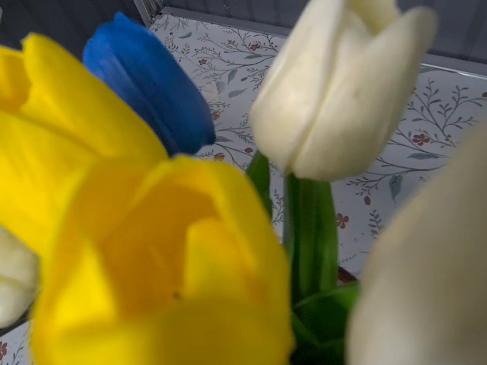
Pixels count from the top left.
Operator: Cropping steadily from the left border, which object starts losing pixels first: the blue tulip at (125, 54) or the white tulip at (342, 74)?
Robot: The blue tulip.
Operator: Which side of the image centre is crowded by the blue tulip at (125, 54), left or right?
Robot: Left.
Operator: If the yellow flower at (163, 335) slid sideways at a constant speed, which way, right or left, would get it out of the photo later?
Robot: Right.
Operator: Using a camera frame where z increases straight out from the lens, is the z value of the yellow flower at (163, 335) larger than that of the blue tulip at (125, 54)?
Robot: No.
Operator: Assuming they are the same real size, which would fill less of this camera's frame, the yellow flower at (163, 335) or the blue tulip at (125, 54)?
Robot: The blue tulip.
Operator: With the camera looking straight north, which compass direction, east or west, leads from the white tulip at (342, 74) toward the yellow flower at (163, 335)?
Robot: West.
